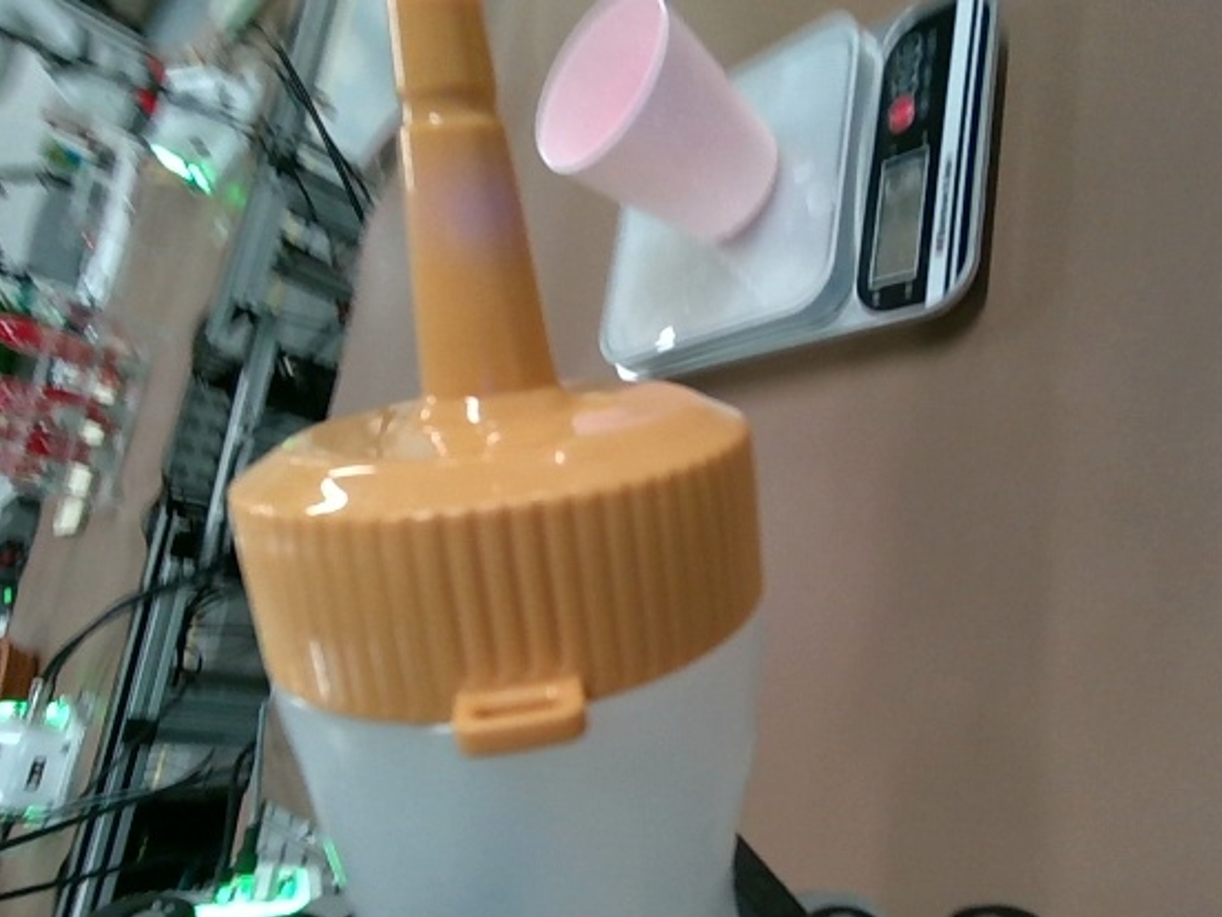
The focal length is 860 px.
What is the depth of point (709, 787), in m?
0.097
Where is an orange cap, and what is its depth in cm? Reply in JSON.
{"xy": [496, 552], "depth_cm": 7.4}
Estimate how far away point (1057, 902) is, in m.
0.263
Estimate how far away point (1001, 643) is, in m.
0.295
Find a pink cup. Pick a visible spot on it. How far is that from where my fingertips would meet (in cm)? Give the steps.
Where the fingertips would meet: at (619, 847), depth ≈ 16.4 cm
Pink cup: at (643, 120), depth ≈ 32.2 cm
Ahead = object depth - fingertip depth = 32.2 - 16.4 = 15.8 cm
Right of the fingertips ≈ -0.2 cm
Down from the fingertips ≈ -21.6 cm
Distance = sqrt(ahead^2 + right^2 + down^2) = sqrt(15.8^2 + (-0.2)^2 + (-21.6)^2) = 26.8 cm
